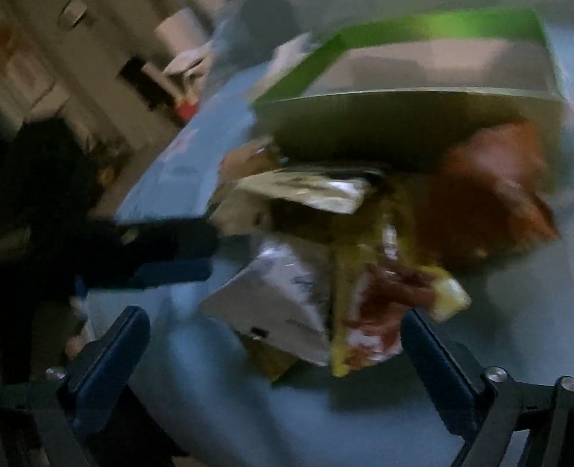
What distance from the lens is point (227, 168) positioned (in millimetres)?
312

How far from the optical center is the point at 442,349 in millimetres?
80

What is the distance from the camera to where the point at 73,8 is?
82.5cm

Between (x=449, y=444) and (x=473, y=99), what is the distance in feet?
0.580

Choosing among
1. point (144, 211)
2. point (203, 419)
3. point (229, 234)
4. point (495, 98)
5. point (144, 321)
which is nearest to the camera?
point (144, 321)

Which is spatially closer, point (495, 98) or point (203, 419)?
point (495, 98)

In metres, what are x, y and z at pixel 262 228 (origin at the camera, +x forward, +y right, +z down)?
(0.205, -0.016, -0.003)

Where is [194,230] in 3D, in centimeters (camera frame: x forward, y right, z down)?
(12.8, -4.0, -0.1)

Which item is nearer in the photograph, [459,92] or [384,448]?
[384,448]

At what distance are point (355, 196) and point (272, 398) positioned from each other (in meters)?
0.121

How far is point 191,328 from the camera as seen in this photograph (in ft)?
0.715

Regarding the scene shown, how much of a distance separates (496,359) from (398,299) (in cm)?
6.2

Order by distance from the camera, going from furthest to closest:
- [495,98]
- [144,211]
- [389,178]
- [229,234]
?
[144,211], [229,234], [389,178], [495,98]

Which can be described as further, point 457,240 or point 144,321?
point 457,240

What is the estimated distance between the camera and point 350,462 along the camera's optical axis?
0.115 meters

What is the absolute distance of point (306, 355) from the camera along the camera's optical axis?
151mm

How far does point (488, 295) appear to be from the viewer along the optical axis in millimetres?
135

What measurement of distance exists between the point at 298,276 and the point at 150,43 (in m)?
1.602

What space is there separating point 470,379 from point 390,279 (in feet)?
0.303

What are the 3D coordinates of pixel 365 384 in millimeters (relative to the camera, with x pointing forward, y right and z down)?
(140, 40, 77)

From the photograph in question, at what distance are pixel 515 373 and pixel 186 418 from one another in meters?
0.192

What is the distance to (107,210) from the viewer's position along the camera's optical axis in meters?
1.704

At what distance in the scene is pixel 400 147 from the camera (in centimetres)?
20.5
